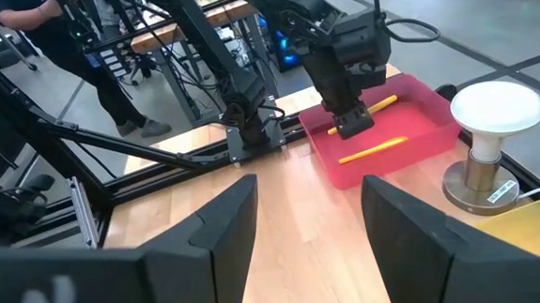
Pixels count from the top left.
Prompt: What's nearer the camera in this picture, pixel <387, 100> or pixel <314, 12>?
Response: pixel <314, 12>

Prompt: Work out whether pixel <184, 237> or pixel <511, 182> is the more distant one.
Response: pixel <511, 182>

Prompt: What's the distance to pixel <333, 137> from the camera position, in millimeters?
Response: approx. 656 millimeters

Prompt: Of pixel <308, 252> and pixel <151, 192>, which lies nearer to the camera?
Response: pixel <308, 252>

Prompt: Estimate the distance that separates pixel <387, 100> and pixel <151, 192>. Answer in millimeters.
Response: approx. 571 millimeters

